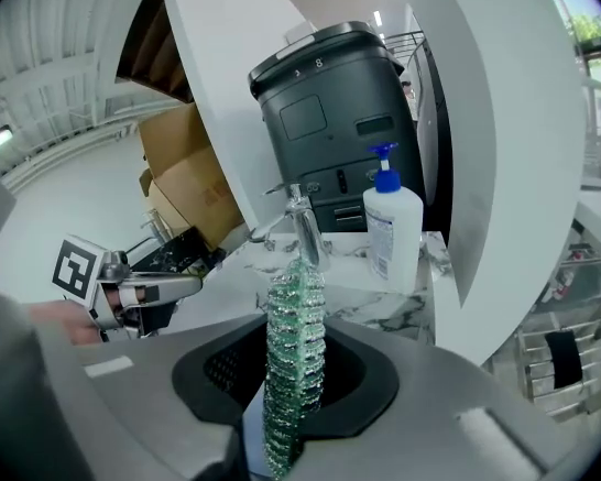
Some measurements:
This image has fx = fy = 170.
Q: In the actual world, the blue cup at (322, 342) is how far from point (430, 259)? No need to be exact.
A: I can't spot any blue cup.
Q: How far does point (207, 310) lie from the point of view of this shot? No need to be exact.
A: 33 cm, roughly.
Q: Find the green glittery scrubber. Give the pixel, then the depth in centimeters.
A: (297, 331), 7 cm
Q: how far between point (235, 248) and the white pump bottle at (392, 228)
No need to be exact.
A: roughly 102 cm
